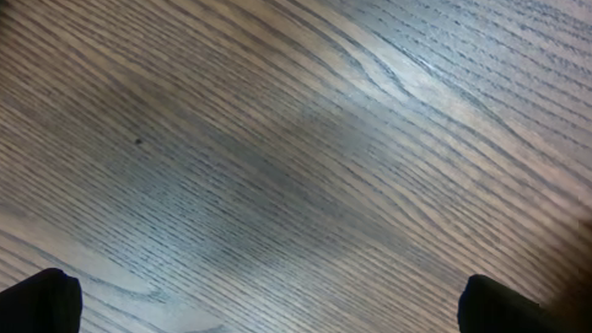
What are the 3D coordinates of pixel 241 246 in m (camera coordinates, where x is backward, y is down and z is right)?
(-0.200, 0.040, -0.028)

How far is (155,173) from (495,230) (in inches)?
6.54

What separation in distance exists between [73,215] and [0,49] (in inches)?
3.39

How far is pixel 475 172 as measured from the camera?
191mm

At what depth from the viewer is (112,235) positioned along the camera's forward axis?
0.20 m

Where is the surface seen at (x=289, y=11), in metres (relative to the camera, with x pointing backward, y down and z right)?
(-0.171, -0.067, -0.003)

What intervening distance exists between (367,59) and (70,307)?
14.5cm

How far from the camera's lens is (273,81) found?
0.18 meters

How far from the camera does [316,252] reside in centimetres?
20.1

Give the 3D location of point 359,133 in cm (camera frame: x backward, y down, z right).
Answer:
(-18.6, -1.5, 2.9)

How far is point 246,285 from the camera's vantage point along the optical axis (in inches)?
8.10

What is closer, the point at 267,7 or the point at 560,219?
the point at 267,7

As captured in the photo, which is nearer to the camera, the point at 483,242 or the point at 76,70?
the point at 76,70

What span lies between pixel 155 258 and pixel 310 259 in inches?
3.11

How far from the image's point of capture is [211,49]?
175 millimetres

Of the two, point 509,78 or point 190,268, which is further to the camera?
point 190,268

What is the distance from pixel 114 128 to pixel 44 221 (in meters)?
0.07

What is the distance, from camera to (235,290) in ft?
0.68

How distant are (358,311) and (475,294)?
0.411 ft

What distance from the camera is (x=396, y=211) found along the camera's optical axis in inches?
7.71

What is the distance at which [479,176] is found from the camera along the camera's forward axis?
0.19 metres
